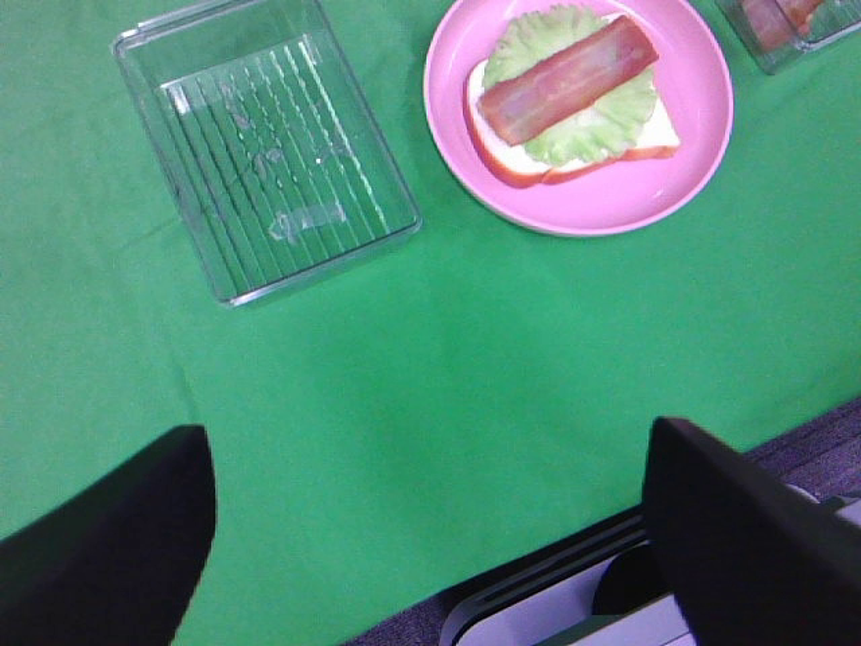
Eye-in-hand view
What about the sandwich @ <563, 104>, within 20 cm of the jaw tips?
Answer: No
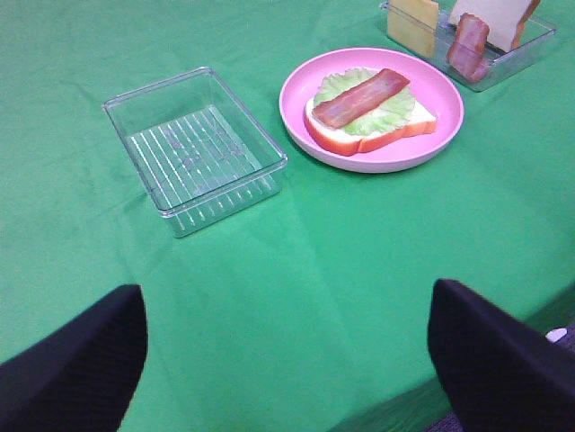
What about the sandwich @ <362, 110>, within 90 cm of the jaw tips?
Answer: Yes
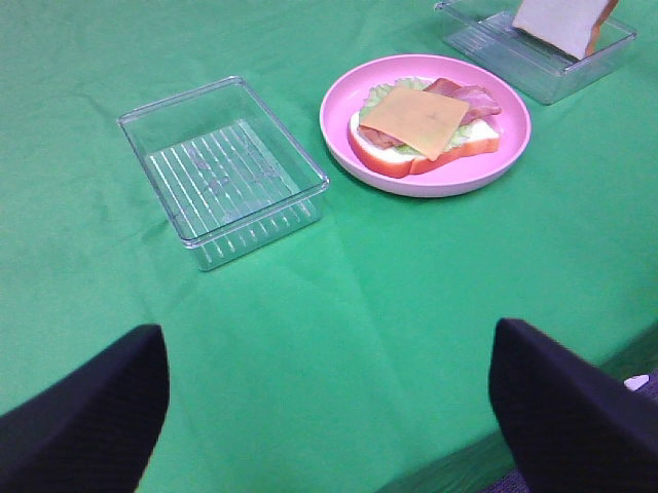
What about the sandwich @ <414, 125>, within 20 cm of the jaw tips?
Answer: No
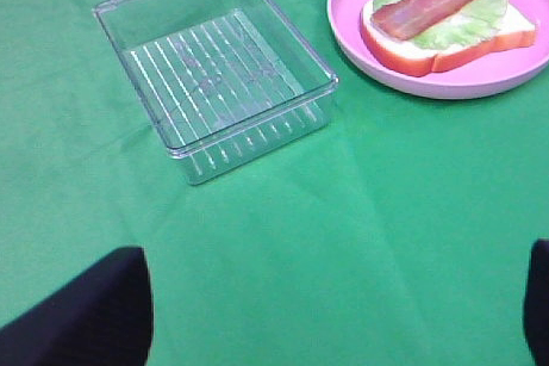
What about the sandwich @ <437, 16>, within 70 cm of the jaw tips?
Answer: Yes
